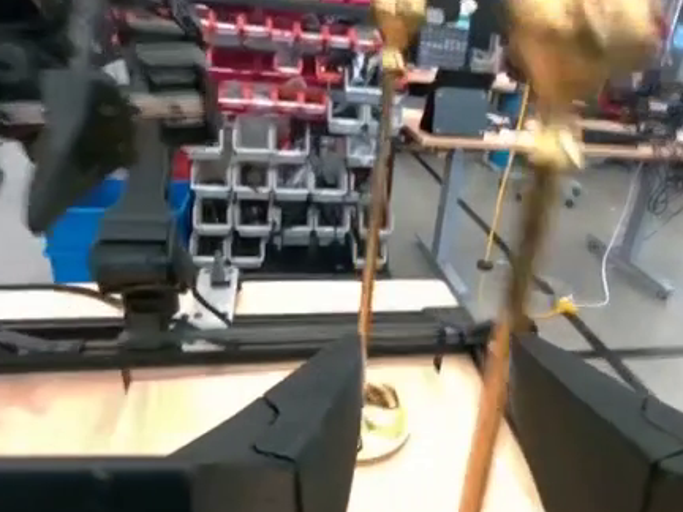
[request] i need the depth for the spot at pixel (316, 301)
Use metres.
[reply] About 0.673 metres.
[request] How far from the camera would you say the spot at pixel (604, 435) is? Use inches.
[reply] Close to 2.6 inches.
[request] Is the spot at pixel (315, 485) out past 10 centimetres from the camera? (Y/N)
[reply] N
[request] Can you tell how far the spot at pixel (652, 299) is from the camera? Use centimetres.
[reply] Somewhere near 233.8 centimetres.
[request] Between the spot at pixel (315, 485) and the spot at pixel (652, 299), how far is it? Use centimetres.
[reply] Roughly 273.3 centimetres.
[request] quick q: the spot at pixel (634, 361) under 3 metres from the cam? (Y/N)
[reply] Y
